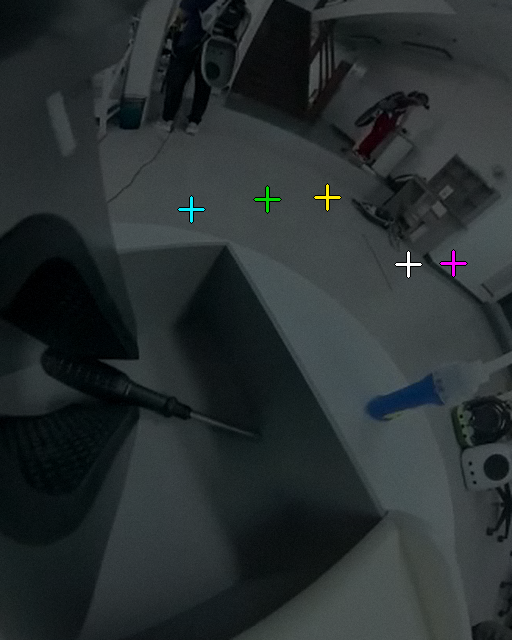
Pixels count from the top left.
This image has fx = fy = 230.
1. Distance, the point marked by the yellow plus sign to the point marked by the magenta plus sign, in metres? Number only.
2.14
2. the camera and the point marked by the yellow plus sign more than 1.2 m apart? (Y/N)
Y.
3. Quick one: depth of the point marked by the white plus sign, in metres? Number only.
2.50
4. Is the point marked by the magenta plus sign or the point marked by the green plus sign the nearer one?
point marked by the green plus sign
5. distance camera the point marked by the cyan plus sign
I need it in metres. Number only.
1.44
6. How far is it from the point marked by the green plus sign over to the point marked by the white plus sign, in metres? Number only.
1.74
